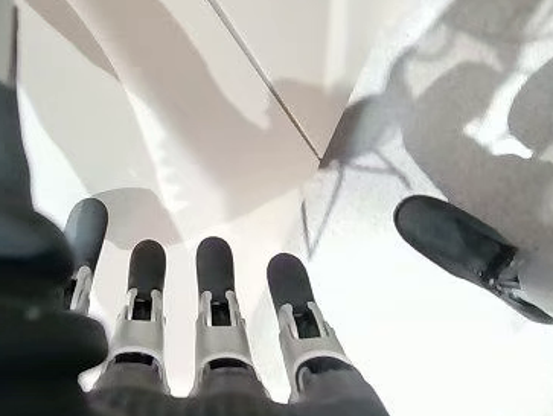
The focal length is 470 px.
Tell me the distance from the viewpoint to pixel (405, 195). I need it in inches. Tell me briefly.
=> In camera coordinates, pixel (405, 195) has a depth of 23.5 inches.
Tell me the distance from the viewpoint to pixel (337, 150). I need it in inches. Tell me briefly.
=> In camera coordinates, pixel (337, 150) has a depth of 23.8 inches.
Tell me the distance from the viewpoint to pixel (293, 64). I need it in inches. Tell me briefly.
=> In camera coordinates, pixel (293, 64) has a depth of 12.7 inches.
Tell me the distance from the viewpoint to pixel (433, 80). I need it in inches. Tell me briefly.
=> In camera coordinates, pixel (433, 80) has a depth of 23.6 inches.
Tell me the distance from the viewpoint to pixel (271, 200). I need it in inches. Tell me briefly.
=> In camera coordinates, pixel (271, 200) has a depth of 17.2 inches.
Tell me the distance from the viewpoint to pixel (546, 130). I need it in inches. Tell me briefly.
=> In camera coordinates, pixel (546, 130) has a depth of 23.2 inches.
